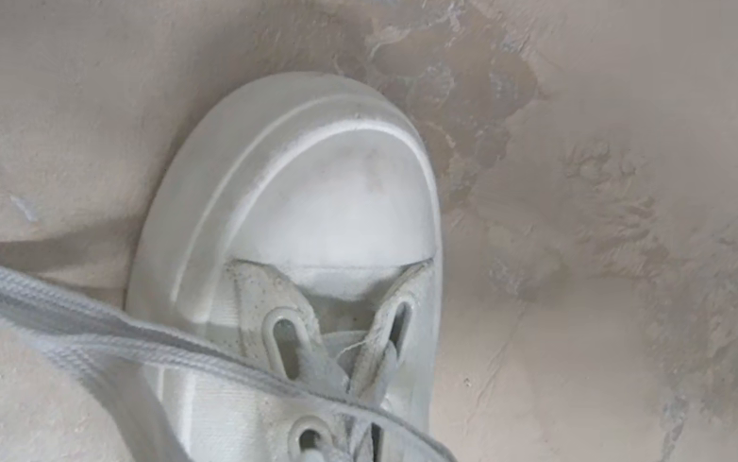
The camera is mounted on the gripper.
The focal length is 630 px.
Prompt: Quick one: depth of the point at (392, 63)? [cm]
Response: It's 24.4 centimetres away.

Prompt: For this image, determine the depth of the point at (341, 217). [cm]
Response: Approximately 18.1 centimetres.

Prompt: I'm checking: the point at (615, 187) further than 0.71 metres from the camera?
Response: no

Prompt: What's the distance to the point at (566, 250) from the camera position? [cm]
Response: Roughly 30.4 centimetres from the viewpoint.

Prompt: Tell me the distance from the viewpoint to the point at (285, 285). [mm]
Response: 176 millimetres.

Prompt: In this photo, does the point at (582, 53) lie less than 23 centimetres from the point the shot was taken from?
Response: no

